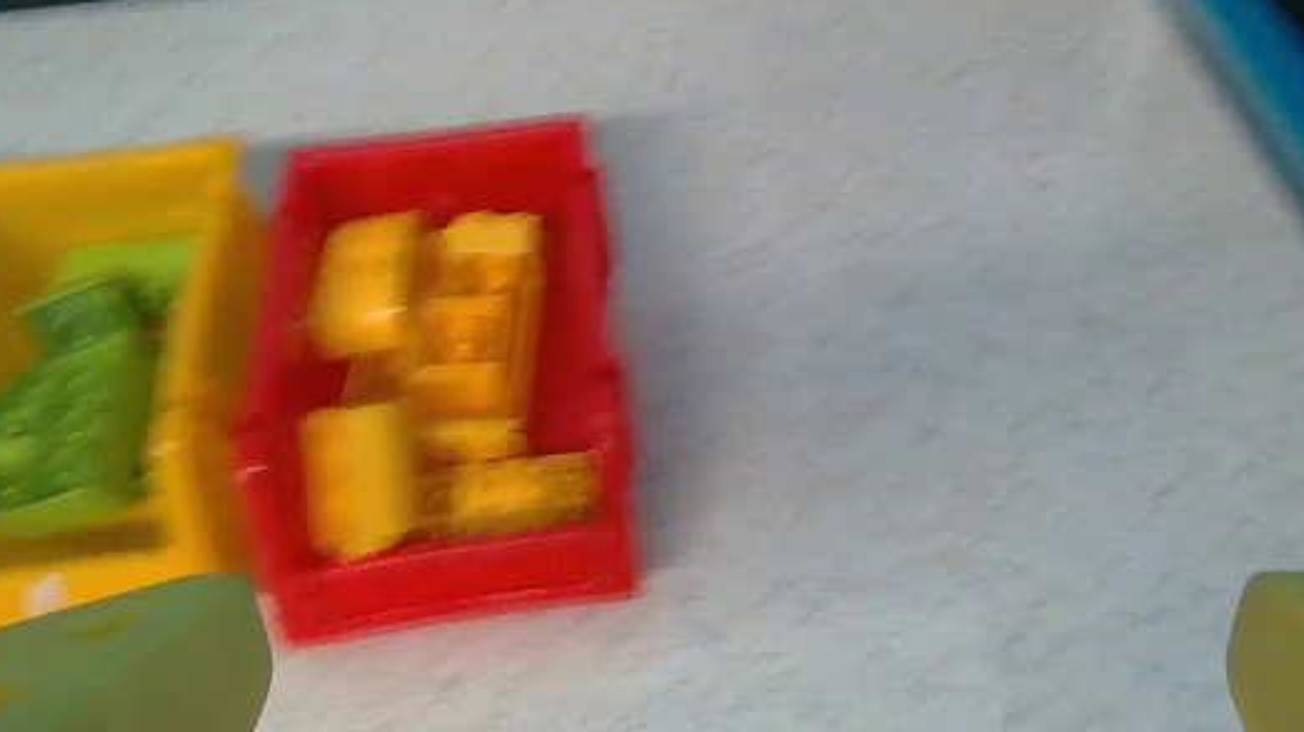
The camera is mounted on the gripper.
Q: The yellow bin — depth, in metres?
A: 0.39
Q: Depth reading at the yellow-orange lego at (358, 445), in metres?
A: 0.32
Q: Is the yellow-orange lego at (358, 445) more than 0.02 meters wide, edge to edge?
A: Yes
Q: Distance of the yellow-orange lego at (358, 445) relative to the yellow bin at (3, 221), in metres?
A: 0.20
